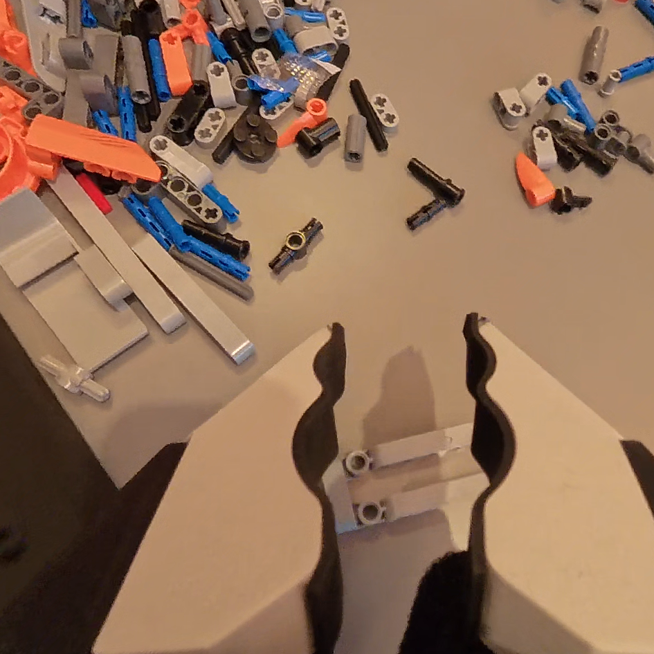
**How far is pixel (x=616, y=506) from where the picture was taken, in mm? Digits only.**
73

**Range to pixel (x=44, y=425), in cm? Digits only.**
17.8

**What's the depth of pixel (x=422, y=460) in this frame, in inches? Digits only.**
7.2

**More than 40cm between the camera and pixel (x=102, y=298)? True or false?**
false

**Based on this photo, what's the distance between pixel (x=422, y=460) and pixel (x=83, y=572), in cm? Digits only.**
12.7

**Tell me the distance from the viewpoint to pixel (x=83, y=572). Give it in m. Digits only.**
0.073

